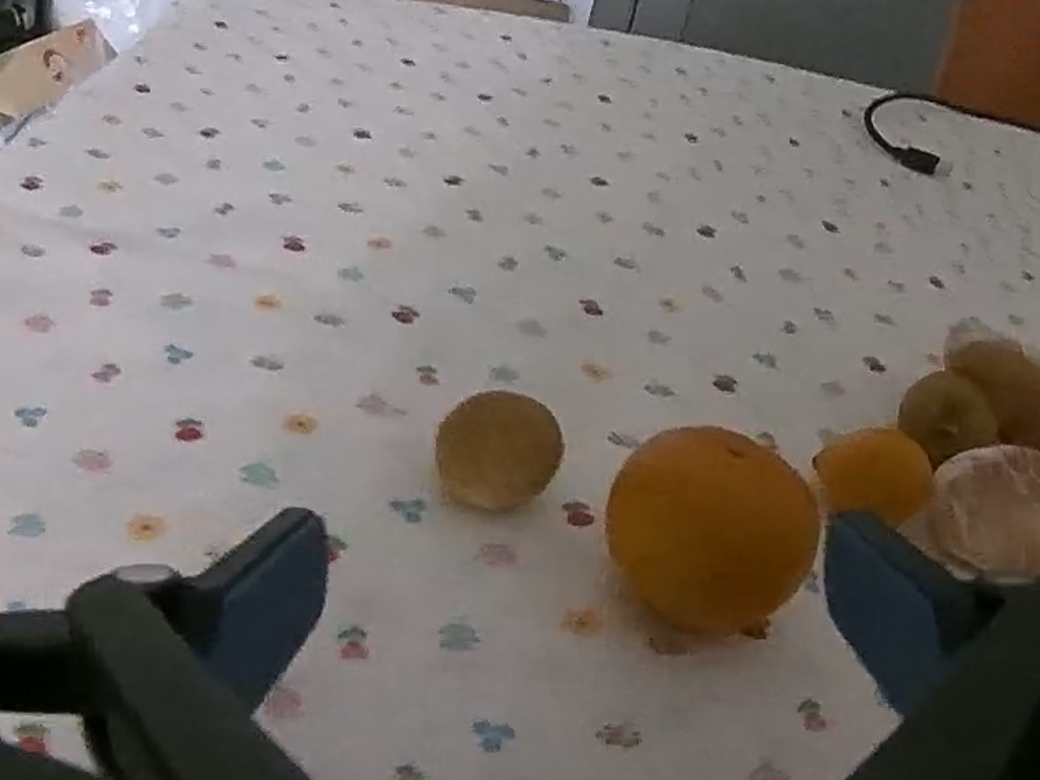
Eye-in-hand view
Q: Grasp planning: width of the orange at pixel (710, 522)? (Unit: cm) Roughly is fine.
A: 4 centimetres.
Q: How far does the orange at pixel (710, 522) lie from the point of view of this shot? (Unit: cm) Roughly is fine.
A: 19 centimetres.
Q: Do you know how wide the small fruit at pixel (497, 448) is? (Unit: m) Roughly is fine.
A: 0.03 metres.
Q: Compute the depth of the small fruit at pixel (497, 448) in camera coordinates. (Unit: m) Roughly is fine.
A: 0.21 metres.
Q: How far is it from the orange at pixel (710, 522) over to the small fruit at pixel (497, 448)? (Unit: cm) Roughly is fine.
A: 5 centimetres.
